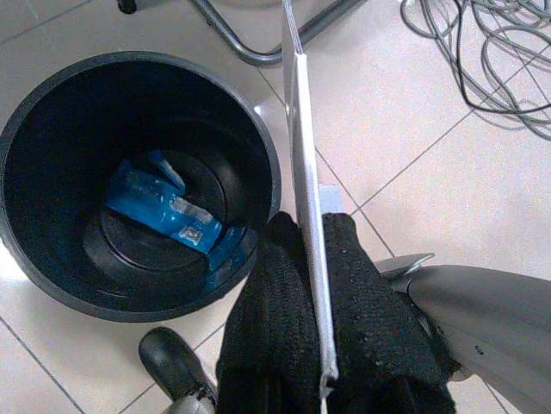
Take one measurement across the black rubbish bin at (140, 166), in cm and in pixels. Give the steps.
Physical size ≈ 25.8 cm
Edges: (140, 51), (140, 322)
Size in the image = 322 - 51 = 271 px
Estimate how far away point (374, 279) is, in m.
0.07
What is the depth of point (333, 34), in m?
0.69
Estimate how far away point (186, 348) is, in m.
0.55
